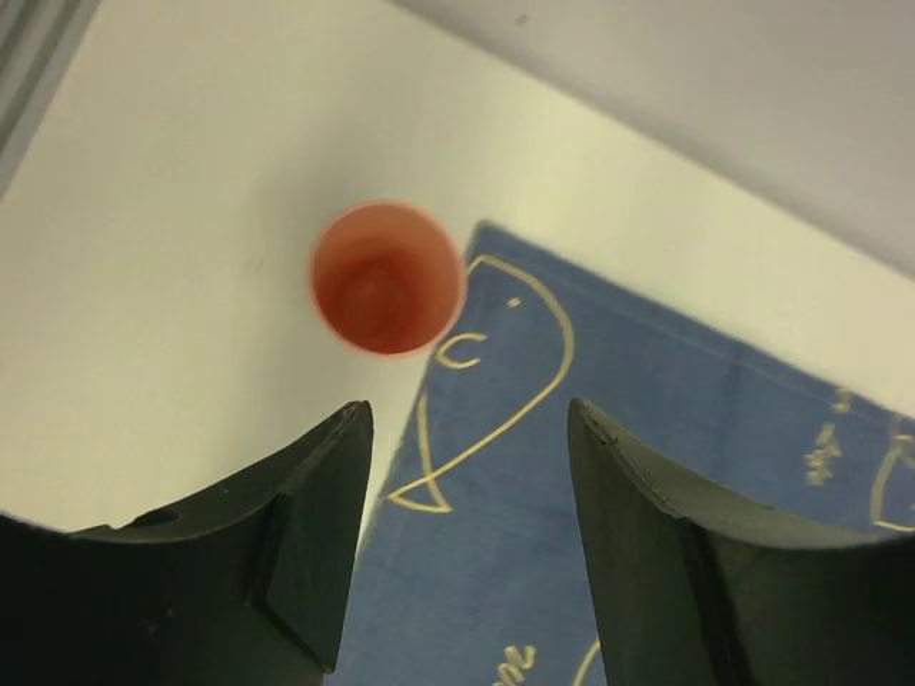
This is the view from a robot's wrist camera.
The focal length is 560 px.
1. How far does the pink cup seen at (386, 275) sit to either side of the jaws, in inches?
2.5 left
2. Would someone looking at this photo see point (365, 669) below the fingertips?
yes
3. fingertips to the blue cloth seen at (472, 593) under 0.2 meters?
no
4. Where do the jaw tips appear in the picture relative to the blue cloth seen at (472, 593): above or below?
above
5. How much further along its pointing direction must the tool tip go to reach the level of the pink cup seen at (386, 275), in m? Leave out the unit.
0.232
